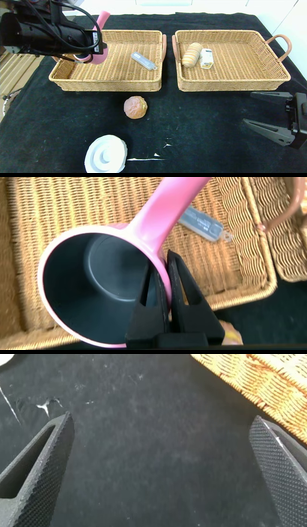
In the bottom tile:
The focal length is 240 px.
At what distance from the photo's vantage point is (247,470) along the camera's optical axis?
24.3 cm

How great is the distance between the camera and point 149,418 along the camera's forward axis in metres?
0.283

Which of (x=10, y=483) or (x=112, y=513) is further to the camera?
(x=112, y=513)

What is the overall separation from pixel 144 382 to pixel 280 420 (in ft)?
0.524

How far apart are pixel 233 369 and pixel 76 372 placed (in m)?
0.204

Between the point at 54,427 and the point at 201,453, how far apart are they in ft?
0.582

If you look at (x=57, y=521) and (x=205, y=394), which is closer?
(x=57, y=521)

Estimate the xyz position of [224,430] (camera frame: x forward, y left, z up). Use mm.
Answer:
(264, -77, 11)

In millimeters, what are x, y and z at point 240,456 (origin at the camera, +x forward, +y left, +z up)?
(250, -88, -16)

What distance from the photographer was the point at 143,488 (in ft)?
0.822

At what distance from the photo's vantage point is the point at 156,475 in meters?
0.254

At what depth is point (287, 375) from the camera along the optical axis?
0.210m

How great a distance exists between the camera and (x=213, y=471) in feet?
0.812

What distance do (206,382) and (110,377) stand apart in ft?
0.403

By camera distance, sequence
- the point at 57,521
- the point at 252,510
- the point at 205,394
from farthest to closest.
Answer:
the point at 205,394
the point at 57,521
the point at 252,510

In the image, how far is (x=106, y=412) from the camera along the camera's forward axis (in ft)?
0.969

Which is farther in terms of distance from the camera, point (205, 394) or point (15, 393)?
point (15, 393)

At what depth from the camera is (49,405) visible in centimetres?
31.2

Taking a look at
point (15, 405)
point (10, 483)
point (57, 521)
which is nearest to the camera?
point (10, 483)

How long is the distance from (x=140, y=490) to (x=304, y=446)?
6.76 inches

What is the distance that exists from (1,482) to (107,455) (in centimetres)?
19.0

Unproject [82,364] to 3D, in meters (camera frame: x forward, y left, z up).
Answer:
(0.333, 0.099, 0.106)

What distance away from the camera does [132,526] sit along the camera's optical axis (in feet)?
0.775
